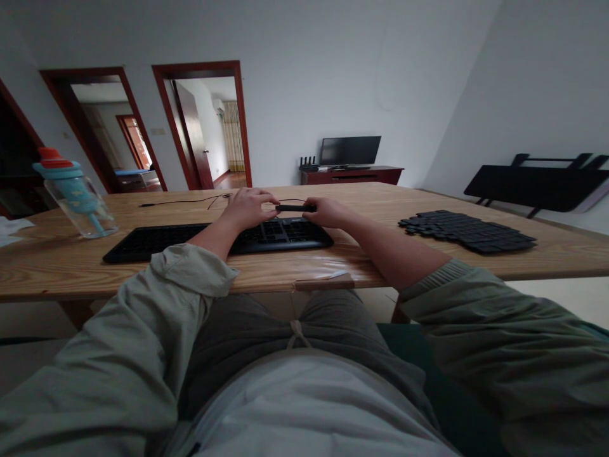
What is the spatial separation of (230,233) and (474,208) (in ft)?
2.166

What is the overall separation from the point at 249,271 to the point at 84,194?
0.418m

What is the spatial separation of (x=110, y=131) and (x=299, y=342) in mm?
7506

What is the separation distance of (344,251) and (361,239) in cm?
5.7

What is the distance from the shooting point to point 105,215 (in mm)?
358

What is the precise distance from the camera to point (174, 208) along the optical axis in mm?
570

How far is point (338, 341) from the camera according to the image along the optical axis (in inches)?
16.62

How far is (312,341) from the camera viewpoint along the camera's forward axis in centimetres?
40.6

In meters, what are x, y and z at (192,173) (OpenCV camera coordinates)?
(-1.600, -1.039, 2.501)

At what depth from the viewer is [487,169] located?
2374 mm

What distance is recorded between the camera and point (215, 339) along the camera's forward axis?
0.393m

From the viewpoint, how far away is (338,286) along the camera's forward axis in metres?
0.304

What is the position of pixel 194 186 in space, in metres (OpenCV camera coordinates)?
(-1.599, -0.817, 2.561)

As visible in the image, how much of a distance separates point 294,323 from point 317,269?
250 millimetres

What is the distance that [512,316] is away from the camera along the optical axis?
0.743 ft

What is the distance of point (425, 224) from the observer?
494mm

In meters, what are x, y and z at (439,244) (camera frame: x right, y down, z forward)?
(0.238, 0.039, 0.425)

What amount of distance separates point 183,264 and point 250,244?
161mm
